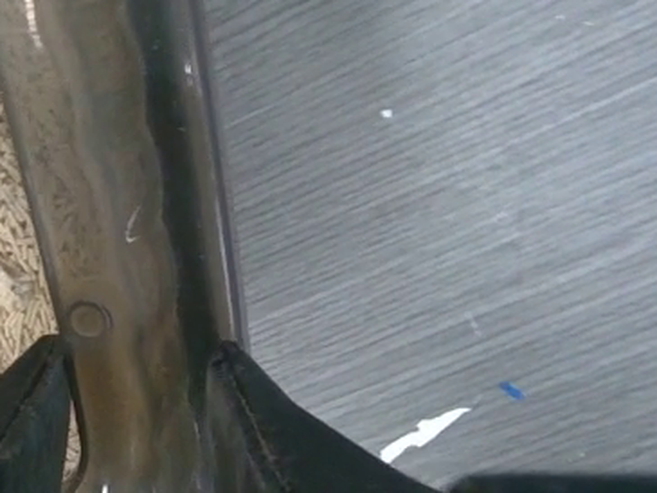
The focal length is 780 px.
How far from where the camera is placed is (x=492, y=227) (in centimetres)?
21.7

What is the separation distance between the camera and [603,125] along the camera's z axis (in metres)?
0.21

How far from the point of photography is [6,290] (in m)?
0.19

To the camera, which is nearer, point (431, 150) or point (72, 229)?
point (72, 229)

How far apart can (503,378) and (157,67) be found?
139 millimetres

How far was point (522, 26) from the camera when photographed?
20.3cm

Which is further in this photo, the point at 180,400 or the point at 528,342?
the point at 528,342

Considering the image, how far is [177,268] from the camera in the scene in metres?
0.14

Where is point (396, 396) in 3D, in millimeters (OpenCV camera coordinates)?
(18, 43, 229)

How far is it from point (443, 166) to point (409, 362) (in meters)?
0.06

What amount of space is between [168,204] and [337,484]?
0.252 ft

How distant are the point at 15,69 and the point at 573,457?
189mm

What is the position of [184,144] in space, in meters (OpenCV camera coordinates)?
(-0.027, -0.019, 0.143)

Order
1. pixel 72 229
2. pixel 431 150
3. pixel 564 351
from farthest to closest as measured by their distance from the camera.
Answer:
pixel 564 351 → pixel 431 150 → pixel 72 229

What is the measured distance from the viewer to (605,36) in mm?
206

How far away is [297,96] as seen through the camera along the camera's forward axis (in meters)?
0.20

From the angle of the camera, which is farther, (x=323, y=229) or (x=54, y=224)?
(x=323, y=229)

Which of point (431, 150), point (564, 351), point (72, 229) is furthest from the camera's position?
point (564, 351)

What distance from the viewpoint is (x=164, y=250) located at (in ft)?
0.47

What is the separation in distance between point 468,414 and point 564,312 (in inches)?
1.51

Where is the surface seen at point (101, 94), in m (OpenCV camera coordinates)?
(-0.040, -0.027, 0.134)

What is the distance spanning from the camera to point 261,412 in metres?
0.10

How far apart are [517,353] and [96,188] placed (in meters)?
0.14
